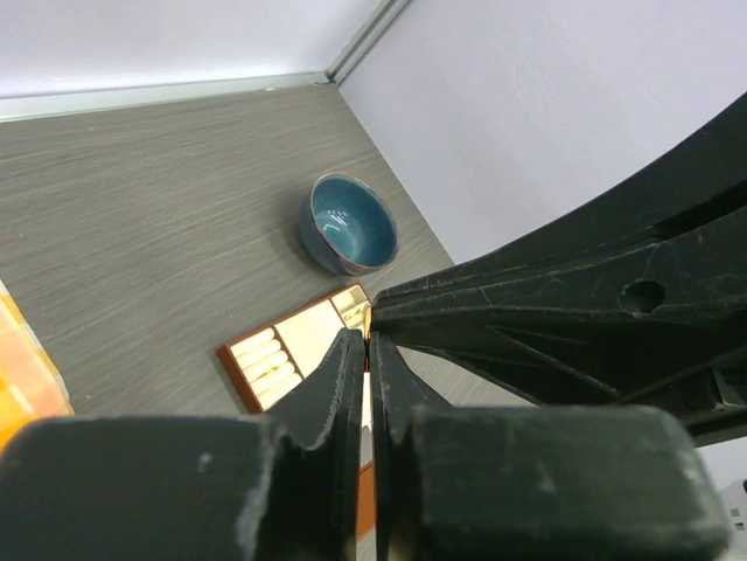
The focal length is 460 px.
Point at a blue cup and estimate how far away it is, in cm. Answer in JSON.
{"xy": [348, 230], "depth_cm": 64.3}
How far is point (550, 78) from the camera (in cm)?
65.7
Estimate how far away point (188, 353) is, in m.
0.448
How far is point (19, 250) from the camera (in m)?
0.392
